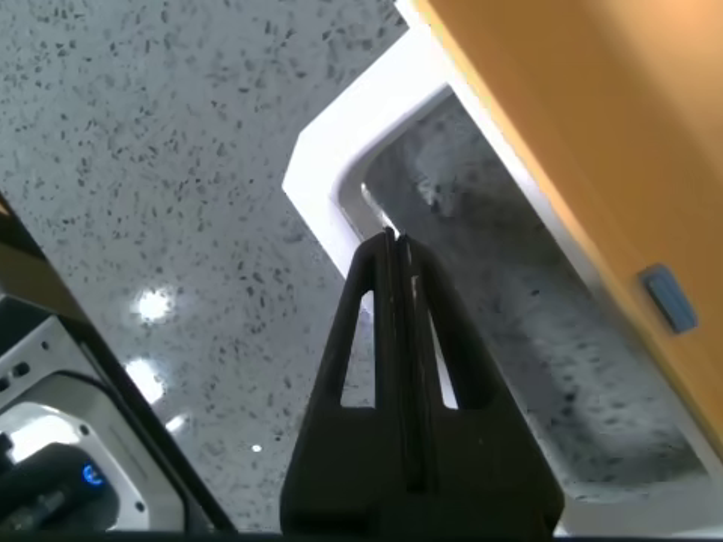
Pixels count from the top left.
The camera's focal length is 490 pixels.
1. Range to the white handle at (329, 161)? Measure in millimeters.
119 millimeters.
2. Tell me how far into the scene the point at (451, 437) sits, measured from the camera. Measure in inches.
2.8 inches.
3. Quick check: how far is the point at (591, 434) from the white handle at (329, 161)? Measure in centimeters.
11.7 centimeters.
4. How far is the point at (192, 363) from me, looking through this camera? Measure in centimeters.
20.7 centimeters.
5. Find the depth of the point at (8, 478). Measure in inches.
13.4 inches.
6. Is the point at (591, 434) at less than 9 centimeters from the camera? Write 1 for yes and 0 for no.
0
